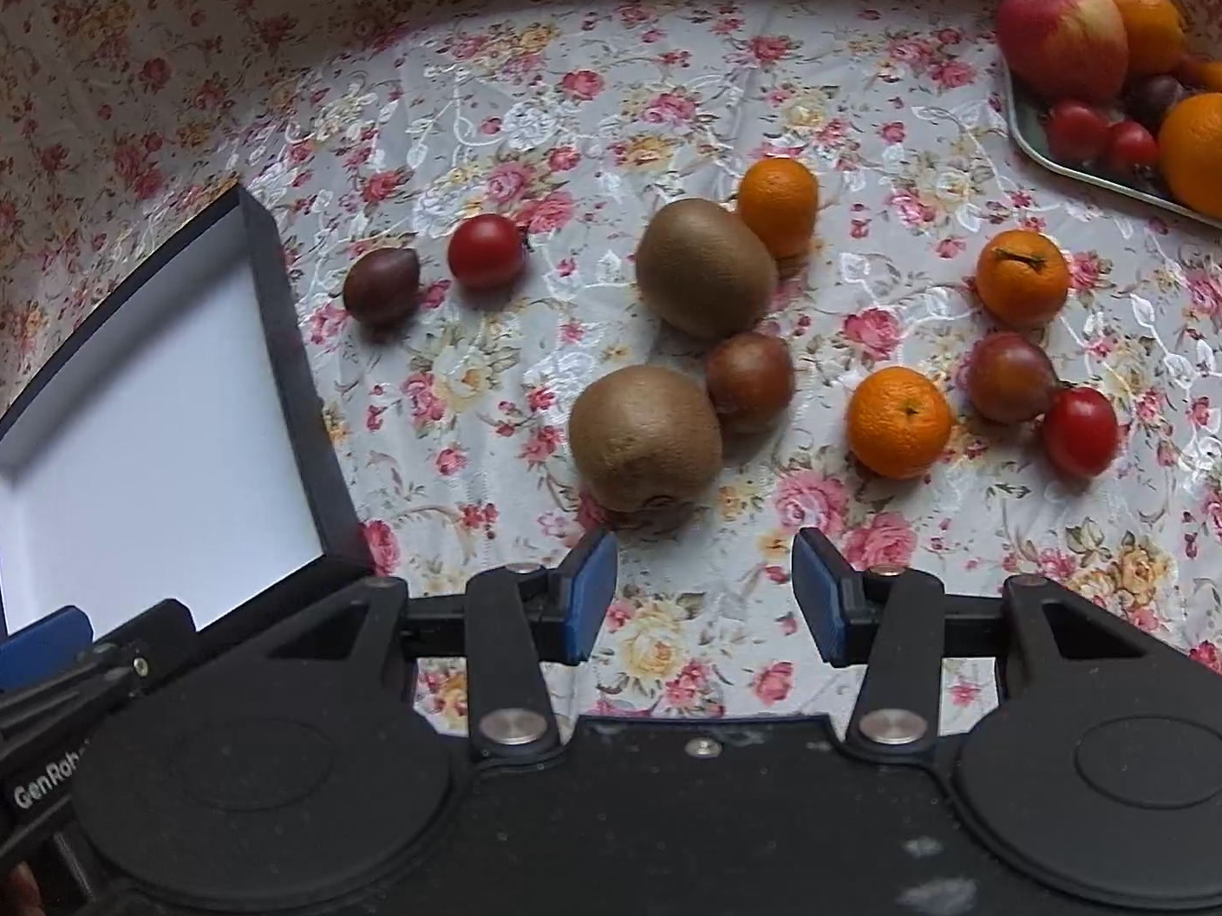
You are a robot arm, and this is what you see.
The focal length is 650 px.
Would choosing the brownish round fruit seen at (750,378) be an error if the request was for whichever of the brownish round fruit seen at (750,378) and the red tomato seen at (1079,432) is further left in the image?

no

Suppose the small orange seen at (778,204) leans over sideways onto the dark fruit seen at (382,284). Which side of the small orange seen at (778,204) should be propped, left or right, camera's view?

left

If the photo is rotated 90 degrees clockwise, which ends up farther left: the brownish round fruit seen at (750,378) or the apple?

the brownish round fruit

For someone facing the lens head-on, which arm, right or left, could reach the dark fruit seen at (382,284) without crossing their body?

right

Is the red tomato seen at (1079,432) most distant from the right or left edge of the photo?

left

